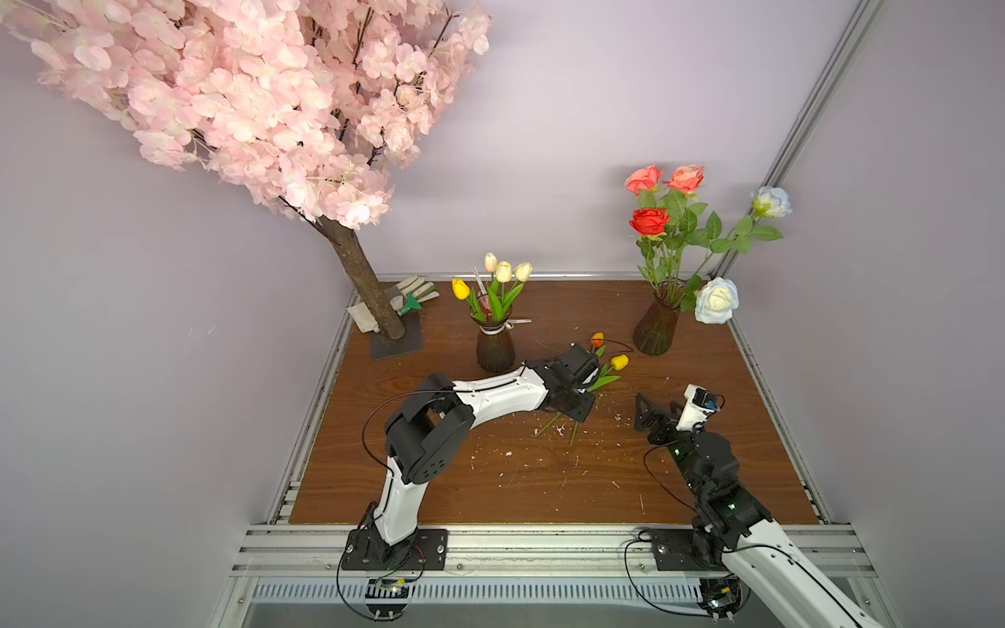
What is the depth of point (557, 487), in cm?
82.8
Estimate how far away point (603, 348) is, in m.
1.020
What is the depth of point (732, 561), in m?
0.615
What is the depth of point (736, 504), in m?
0.612
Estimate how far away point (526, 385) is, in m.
0.621
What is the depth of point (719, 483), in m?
0.619
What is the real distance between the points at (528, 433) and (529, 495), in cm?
13.6
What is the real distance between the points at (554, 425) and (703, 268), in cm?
51.1
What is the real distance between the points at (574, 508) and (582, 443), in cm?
14.2
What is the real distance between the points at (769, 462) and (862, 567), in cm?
22.1
